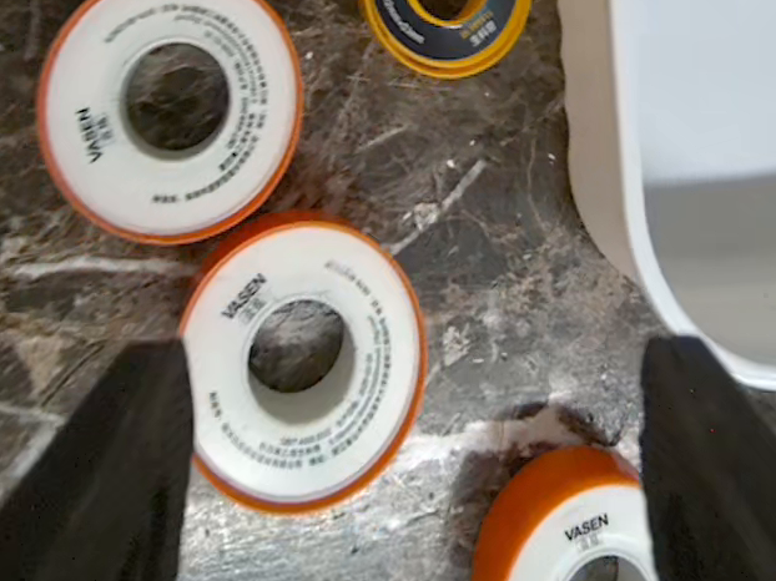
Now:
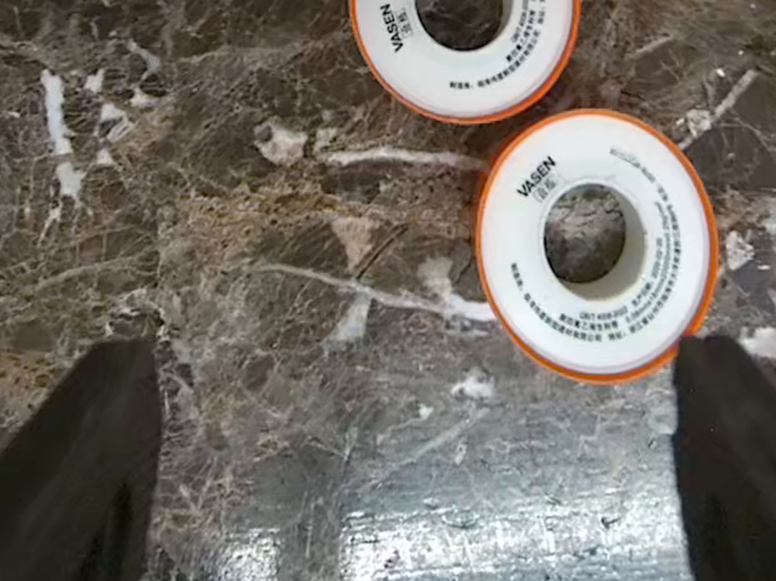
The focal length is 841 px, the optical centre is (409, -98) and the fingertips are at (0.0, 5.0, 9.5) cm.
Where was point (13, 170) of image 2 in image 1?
out of view
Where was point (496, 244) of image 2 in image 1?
[197, 369]
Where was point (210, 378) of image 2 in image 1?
out of view
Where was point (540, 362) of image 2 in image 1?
[235, 497]
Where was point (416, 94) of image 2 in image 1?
[112, 211]
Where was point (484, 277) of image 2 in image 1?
[189, 396]
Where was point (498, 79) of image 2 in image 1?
[208, 190]
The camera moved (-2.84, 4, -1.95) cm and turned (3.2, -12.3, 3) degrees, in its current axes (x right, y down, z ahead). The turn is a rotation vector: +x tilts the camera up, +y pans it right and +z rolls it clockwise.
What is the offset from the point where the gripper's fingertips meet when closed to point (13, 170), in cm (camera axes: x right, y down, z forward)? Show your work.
In image 1: out of view, so can't triangulate
Estimated depth ≈ 27.0 cm
Right of the camera ≈ -12.7 cm
Down from the camera ≈ 8.0 cm
From the fingertips = (right, down, depth) - fingertips = (-12.7, 8.0, 27.0) - (0.0, 5.0, 9.5) = (-12.7, 3.0, 17.5) cm
Between the fingers? no
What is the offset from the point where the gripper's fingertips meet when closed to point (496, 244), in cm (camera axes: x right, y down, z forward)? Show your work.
In image 1: (197, 369)
Lens distortion: small
Without the rotation = (197, 369) rotated by (-3.2, 12.3, -3) degrees = (404, 424)
Shift in y = 424 - 244 = 180 px
Pixels from centre = 424 - (-98) = 522 px
Depth = (focal length * move down - pixels from centre * move ahead) / shift = (841 * 4 - 522 * (-1.95)) / 180 = (3364 - (-1017.9)) / 180 = 4381.9 / 180 = 24.3 cm
Right of the camera ≈ 2.5 cm
Down from the camera ≈ 9.3 cm
From the fingertips = (right, down, depth) - fingertips = (2.5, 9.3, 24.3) - (0.0, 5.0, 9.5) = (2.5, 4.3, 14.8) cm
Between the fingers? no
